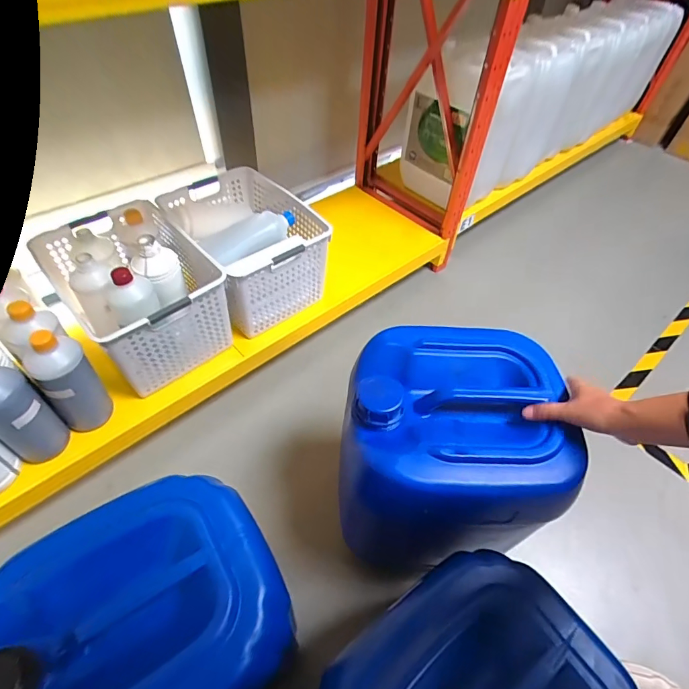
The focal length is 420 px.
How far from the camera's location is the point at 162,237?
92.7 centimetres

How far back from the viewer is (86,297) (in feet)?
2.57

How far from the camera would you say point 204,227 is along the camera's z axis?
3.251ft

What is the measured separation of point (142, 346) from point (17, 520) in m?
0.39

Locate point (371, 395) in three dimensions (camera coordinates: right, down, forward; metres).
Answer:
(0.035, 0.067, 0.551)

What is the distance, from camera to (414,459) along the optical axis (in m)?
0.49

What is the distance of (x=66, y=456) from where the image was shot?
30.41 inches

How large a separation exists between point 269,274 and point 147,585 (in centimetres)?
57.4

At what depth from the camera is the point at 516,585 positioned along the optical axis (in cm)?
45.7

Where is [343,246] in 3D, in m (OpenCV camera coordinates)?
(-0.004, -0.352, 1.504)

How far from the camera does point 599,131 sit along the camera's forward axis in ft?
6.16

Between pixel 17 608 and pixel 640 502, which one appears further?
pixel 640 502

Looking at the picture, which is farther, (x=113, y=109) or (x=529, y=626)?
(x=113, y=109)

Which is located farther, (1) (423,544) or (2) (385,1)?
(2) (385,1)

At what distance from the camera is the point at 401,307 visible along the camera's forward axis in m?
1.27

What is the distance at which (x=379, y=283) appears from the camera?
45.54 inches

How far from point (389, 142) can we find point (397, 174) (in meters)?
0.26

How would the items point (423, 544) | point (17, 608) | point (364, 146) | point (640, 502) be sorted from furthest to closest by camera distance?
point (364, 146)
point (640, 502)
point (423, 544)
point (17, 608)

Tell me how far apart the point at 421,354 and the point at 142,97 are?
84.2 centimetres

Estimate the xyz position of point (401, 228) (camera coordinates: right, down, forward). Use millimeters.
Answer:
(190, -387, 1397)

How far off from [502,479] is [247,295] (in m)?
0.59

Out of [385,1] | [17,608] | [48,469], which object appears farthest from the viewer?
[385,1]

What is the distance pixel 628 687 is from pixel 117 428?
84.5 cm
